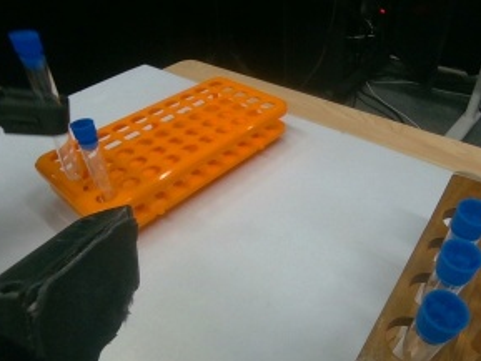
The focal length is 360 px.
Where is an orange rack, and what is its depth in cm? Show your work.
Pixel: (173, 145)
Edge pixels: (67, 202), (283, 102)
Size in pixels = √((283 - 67)² + (202 - 102)²) = 238 px
Actual size ≈ 24.3 cm
Distance = focal length × actual size / size in pixels = 360 × 24.3 / 238 = 36.8 cm
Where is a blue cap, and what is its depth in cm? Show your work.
Pixel: (443, 311)
Edge pixels: (421, 336), (458, 298)
Size in pixels = √((458 - 421)² + (336 - 298)²) = 53 px
Actual size ≈ 2.0 cm
Distance = focal length × actual size / size in pixels = 360 × 2.0 / 53 = 13.6 cm
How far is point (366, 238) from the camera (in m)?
0.32
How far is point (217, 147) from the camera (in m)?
0.35
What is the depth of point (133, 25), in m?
1.27
